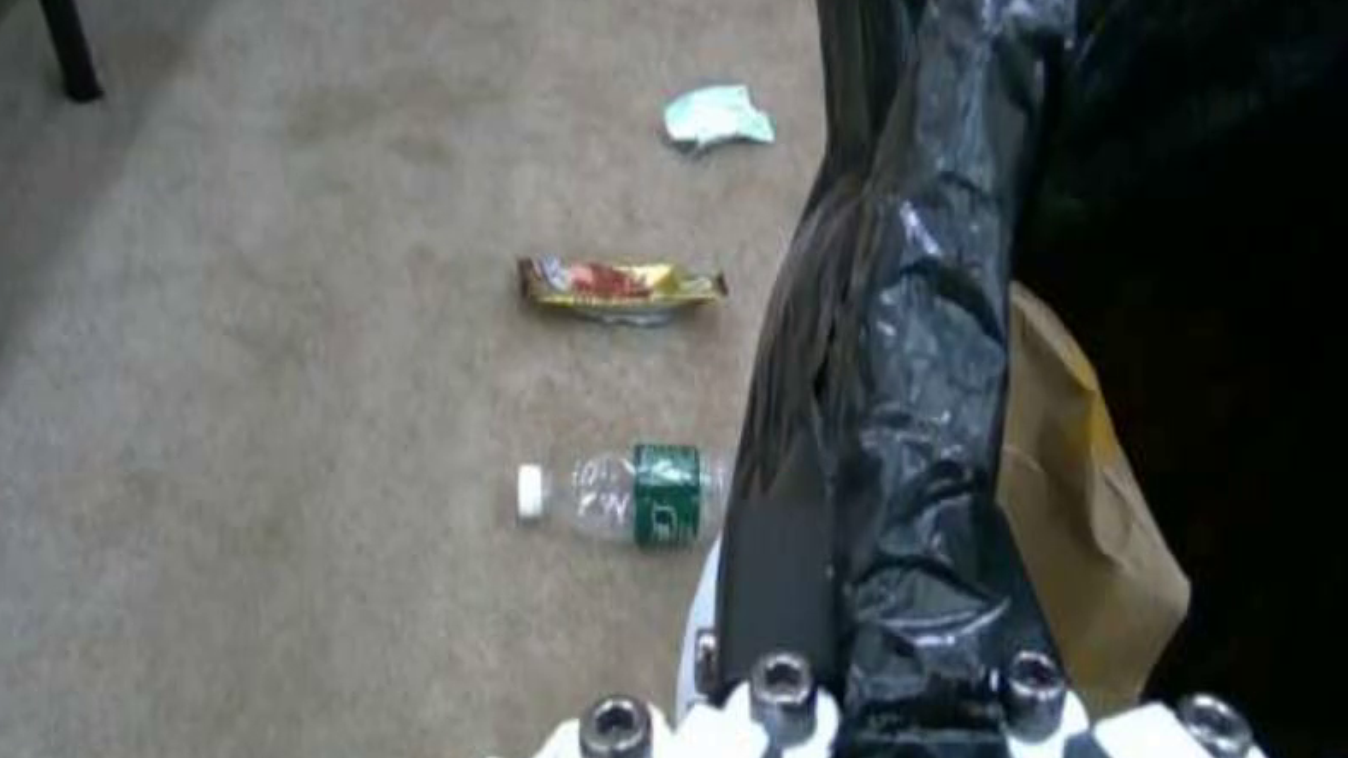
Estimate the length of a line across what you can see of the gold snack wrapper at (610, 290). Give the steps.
Actual size ≈ 19.1 cm
Endpoints: (521, 286), (722, 297)
Apparent size = √((722 - 521)² + (297 - 286)²) = 201 px
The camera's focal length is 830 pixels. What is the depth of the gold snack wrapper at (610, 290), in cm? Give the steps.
Distance = focal length · actual size / apparent size = 830 · 19.1 / 201 = 78.9 cm
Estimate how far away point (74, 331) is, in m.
0.634
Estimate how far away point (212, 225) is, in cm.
72.2
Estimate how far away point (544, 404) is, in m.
0.738
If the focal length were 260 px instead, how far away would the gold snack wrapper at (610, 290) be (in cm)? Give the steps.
Distance = focal length · actual size / apparent size = 260 · 19.1 / 201 = 24.7 cm
